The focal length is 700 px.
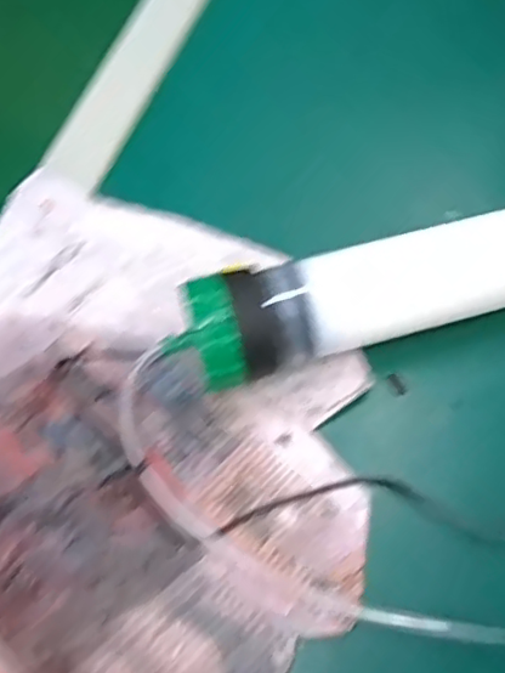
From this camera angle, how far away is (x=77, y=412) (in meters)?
0.394

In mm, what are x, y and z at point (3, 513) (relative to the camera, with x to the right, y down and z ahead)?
(-124, 91, 353)

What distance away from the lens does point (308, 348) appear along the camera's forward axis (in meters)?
0.372

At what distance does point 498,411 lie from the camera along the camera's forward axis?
386mm

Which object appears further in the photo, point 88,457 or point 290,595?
point 88,457

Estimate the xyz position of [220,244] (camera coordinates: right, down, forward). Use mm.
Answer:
(-18, -52, 438)

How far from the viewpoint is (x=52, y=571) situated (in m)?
0.337

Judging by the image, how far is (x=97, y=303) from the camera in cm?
42.5

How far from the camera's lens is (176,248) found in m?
0.436

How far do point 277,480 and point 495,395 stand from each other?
134 mm

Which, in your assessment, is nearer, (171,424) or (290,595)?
(290,595)

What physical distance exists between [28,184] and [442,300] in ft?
0.890

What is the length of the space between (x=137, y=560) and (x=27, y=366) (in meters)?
0.130

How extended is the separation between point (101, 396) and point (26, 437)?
0.046 metres

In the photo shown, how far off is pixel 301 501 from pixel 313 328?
0.298 feet

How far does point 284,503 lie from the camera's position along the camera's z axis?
36.2cm

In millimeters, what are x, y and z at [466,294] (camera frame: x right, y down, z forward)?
(118, -20, 383)

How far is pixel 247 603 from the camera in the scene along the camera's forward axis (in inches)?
13.36

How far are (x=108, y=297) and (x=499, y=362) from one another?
0.232 meters

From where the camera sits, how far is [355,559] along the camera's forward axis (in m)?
0.344
